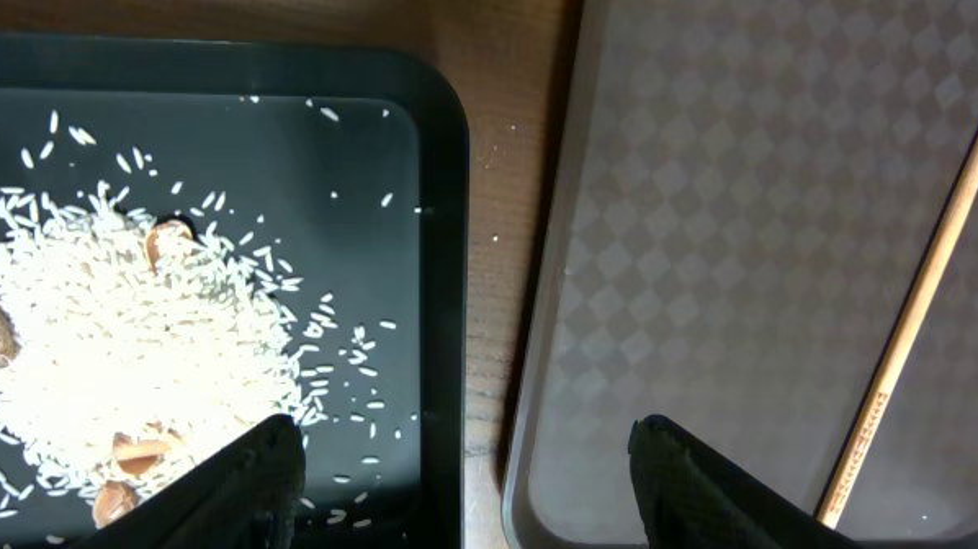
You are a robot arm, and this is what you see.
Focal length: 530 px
the black tray seen at 157,93 left or right of hand ... Left
the black tray seen at 157,93 distance to camera ... 16.9cm
